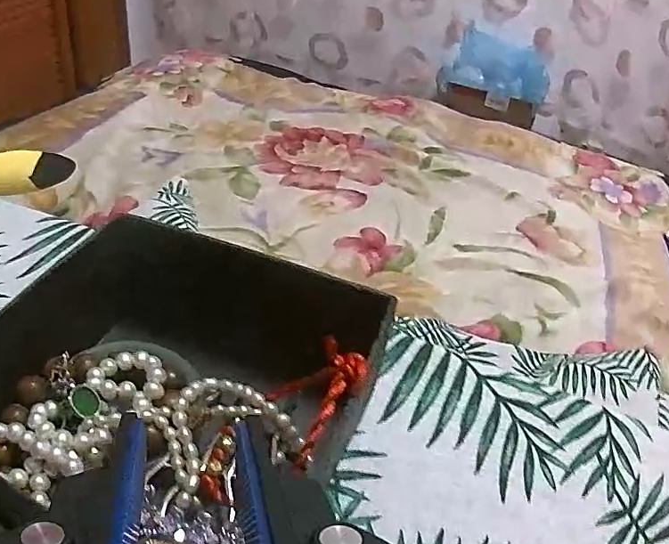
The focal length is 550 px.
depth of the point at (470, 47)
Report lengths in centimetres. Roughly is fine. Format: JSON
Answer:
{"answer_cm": 178}
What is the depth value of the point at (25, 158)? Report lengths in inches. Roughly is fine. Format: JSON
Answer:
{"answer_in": 26}
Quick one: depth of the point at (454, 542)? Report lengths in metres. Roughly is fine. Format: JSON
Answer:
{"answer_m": 0.19}
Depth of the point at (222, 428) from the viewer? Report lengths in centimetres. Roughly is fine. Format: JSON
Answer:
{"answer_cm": 19}
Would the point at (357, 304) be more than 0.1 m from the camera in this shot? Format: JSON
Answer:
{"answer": true}
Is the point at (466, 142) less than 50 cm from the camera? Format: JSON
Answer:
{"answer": false}
